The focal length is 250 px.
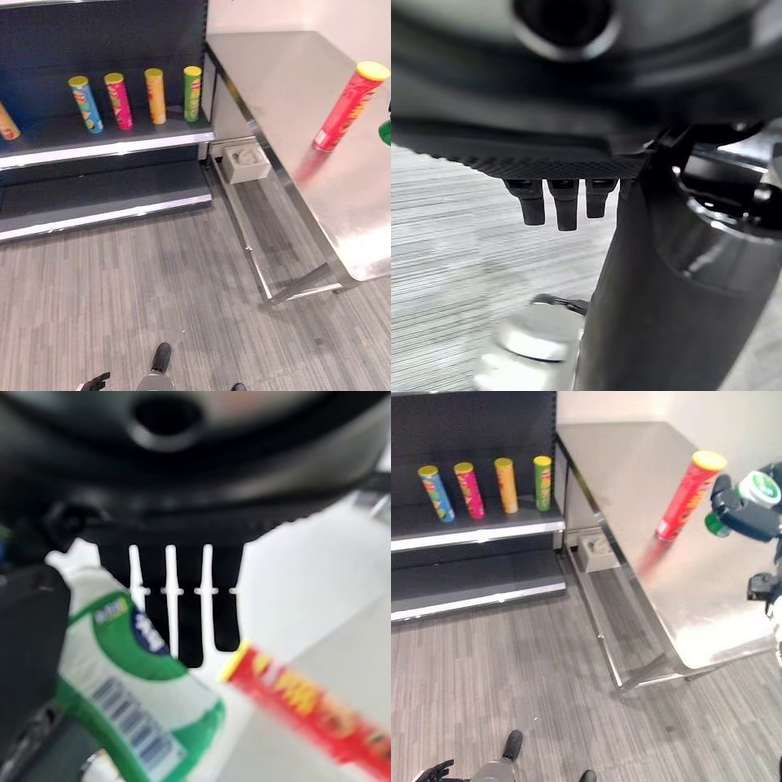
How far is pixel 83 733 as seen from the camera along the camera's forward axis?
0.084 metres

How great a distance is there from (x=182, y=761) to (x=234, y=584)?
8.2 cm

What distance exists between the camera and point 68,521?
71mm

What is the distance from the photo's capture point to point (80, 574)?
0.098 m

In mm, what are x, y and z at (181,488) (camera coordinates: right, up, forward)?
(-3, 22, 55)

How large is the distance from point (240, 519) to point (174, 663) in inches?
2.44

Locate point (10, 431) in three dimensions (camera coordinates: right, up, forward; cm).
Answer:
(-3.7, 3.1, 4.7)

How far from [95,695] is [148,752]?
0.028m

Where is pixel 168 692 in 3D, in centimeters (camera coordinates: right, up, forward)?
(-1.0, -4.0, 9.1)

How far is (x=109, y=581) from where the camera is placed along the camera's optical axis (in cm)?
10.1

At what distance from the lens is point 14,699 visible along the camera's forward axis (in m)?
0.070

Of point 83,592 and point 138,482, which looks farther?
point 83,592

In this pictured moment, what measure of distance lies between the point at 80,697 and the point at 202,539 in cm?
7.2

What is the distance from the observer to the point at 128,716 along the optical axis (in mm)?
86

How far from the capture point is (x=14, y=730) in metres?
0.069

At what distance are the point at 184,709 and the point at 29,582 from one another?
0.067 metres

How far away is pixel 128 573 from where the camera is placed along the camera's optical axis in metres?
0.115

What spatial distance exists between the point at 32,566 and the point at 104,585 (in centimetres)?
3.3

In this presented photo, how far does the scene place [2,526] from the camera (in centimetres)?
6.5

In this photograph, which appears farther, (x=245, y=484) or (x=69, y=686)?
(x=69, y=686)

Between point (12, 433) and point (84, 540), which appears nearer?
point (12, 433)
